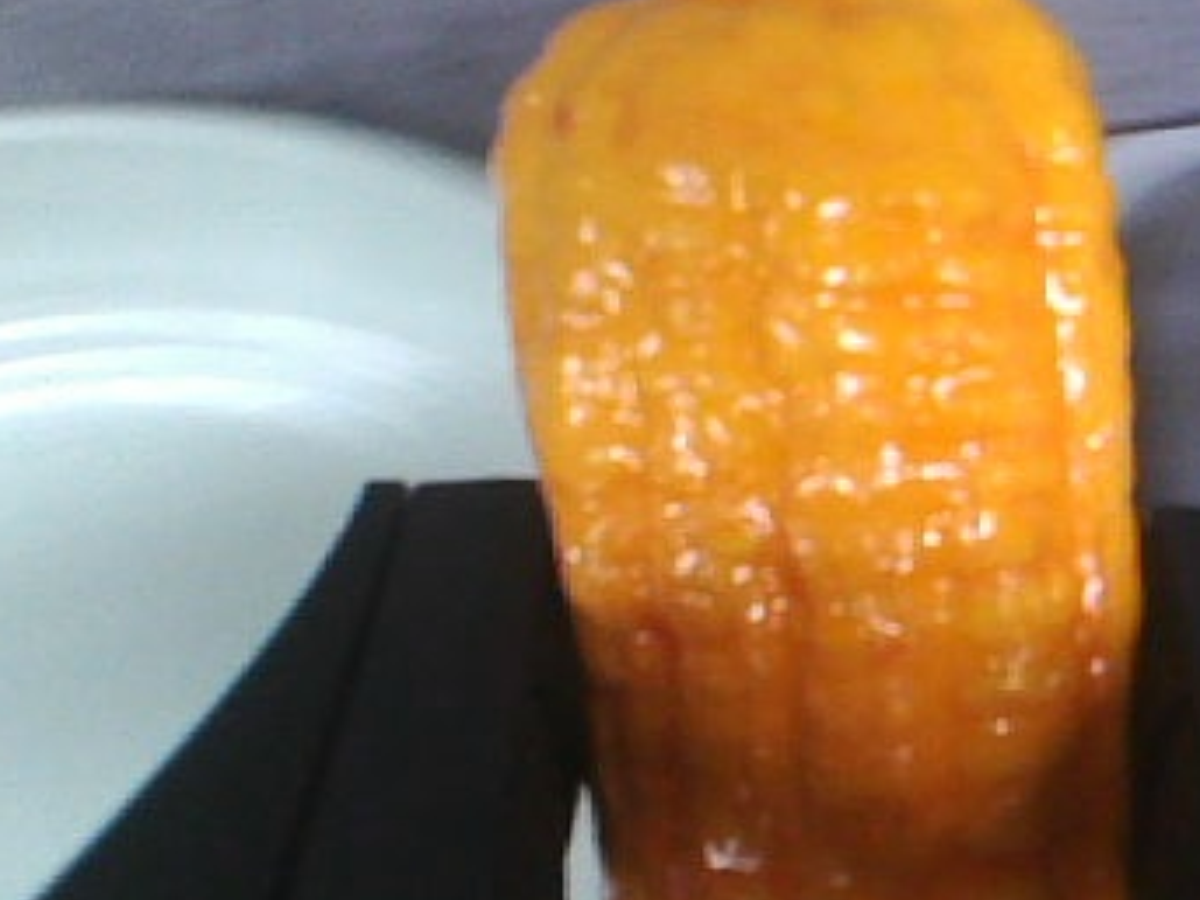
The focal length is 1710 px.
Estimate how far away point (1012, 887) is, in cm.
10.5
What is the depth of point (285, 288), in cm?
19.2
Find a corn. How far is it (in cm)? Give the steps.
Position in the image: (813, 271)
Edges: (564, 565), (1132, 516)
Size in the image = sqrt((1132 - 564)^2 + (565 - 516)^2) = 570 px
Physical size: about 3.5 cm
Distance from the camera = focal length * physical size / size in the image = 1710 * 3.5 / 570 = 10.5 cm
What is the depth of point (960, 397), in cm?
10.1
